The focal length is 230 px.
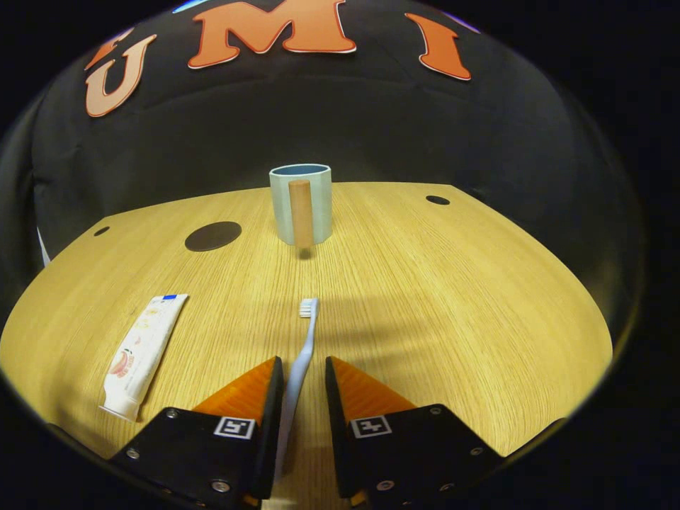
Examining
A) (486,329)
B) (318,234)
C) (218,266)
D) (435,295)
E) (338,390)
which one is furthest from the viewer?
(318,234)

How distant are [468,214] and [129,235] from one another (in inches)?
28.01

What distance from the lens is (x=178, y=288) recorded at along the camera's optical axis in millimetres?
206

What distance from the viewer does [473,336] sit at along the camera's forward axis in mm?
172

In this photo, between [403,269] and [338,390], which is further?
[403,269]

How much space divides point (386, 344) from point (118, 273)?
1.214 ft

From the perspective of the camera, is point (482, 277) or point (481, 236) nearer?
point (482, 277)

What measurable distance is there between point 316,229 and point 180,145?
0.416 metres

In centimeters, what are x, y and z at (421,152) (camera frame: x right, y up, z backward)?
(21.4, 28.6, -48.8)

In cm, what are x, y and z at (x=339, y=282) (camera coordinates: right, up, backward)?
(0.0, -3.2, -23.6)

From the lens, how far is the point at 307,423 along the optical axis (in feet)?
0.346

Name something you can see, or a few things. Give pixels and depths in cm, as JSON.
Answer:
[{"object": "white toothbrush", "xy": [299, 370], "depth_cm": 13.8}, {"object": "pale wooden desktop", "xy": [447, 297], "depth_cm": 21.9}, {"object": "toothpaste tube", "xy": [142, 354], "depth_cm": 10.5}, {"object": "dark round coaster", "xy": [212, 236], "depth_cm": 30.9}, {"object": "pale blue cup", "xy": [300, 204], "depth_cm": 22.6}]

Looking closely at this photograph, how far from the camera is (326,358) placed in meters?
0.141

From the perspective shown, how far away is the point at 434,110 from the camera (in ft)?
1.304

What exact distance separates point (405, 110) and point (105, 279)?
685 mm

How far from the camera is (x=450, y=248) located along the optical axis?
0.303m

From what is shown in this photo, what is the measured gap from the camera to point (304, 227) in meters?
0.246

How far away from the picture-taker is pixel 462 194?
1.704ft
